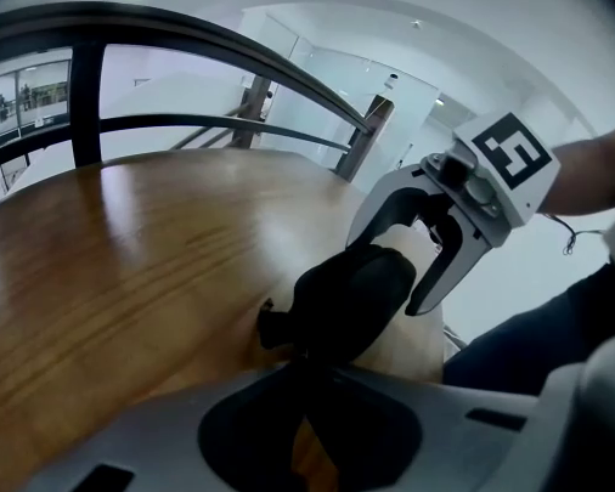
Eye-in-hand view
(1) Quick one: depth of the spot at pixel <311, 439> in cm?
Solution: 9.6 centimeters from the camera.
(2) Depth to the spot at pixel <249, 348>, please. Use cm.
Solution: I'd say 11.8 centimeters.
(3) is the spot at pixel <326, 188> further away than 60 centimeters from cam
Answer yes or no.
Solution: no
